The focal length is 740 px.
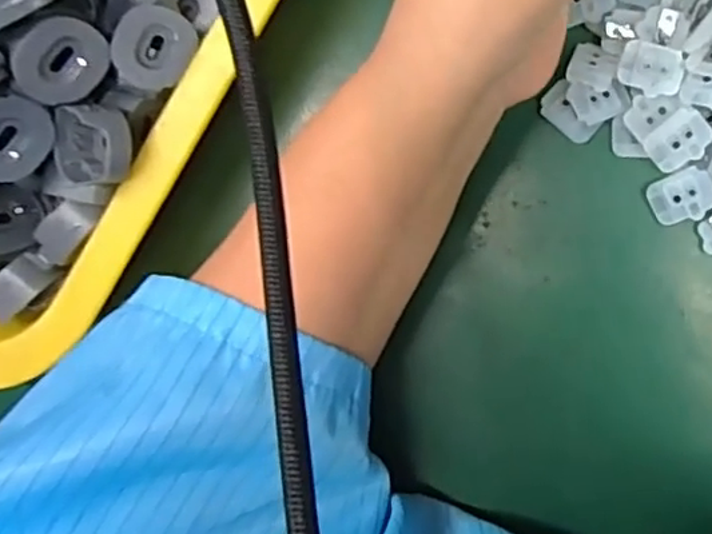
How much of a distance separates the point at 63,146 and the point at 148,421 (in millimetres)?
104

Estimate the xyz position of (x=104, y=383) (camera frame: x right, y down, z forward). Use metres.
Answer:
(-0.064, 0.030, 0.222)

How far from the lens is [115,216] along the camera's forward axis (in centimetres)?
26.3

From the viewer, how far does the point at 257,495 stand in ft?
0.76

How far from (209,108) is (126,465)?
11.0 centimetres

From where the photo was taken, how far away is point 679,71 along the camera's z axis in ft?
0.75

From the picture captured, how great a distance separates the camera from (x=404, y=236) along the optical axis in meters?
0.22

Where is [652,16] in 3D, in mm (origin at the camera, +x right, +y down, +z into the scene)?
(100, -84, 230)

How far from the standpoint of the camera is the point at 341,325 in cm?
22.4

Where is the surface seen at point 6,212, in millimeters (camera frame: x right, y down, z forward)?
(-118, -21, 286)

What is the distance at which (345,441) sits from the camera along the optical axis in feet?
0.77

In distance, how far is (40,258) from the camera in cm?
28.4

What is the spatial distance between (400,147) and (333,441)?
9.0 centimetres

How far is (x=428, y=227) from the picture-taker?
0.23 meters

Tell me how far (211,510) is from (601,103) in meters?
0.17

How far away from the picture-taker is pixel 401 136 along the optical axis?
0.647 ft
